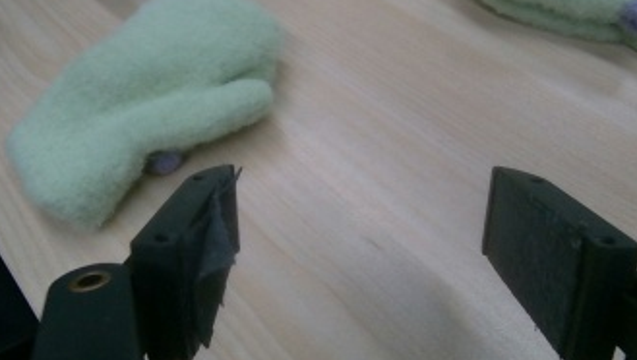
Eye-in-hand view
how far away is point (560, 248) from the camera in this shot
The depth is 7.3cm.
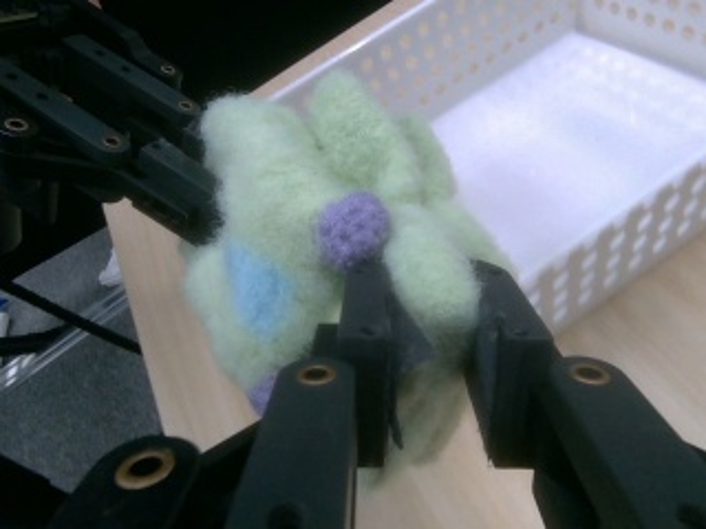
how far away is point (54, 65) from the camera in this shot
The depth is 16.8cm.
